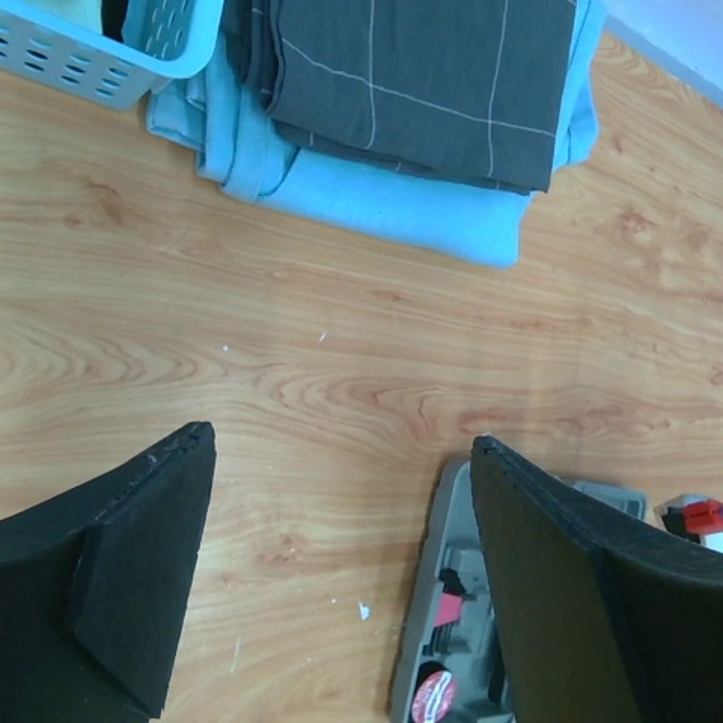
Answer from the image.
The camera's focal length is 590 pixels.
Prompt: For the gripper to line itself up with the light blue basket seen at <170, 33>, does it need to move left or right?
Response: left

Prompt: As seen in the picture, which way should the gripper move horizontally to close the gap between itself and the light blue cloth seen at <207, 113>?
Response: left

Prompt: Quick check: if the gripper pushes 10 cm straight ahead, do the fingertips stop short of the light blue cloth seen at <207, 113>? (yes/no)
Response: yes

